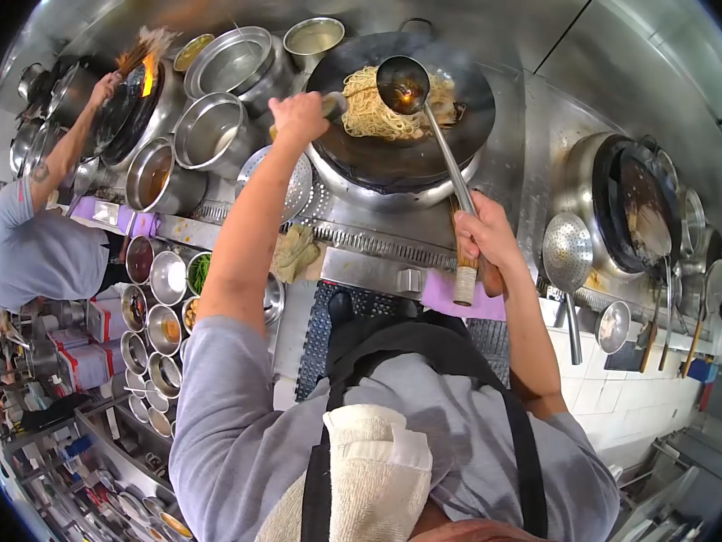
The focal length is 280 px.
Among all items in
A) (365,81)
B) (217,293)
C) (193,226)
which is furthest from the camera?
(193,226)

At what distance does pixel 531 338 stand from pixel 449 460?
0.258m

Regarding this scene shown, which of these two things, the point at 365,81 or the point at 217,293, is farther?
the point at 365,81

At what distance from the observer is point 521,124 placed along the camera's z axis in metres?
0.683

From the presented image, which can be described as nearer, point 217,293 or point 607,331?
point 217,293

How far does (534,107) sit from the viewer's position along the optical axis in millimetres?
613

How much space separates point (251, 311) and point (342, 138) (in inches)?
17.37

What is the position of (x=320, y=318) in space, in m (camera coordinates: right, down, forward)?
(-0.206, 0.240, 1.387)

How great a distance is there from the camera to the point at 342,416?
186 millimetres

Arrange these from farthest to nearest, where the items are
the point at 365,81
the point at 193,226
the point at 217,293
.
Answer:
the point at 193,226, the point at 365,81, the point at 217,293

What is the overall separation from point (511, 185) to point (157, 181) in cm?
109.9

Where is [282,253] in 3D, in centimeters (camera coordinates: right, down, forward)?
(-19.1, -4.2, 65.0)

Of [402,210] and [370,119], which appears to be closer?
[370,119]

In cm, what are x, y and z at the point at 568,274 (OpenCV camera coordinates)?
(63.5, 1.0, 67.5)

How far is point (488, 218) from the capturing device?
0.370m

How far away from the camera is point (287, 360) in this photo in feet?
4.654

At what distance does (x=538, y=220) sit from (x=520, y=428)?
0.611 meters

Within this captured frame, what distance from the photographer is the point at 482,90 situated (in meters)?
0.498

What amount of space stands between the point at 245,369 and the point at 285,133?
1.107ft

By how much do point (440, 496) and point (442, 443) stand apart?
5.8cm

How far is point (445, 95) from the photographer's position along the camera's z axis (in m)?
0.569

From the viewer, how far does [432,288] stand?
0.649 metres

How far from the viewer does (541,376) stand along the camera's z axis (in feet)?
1.136
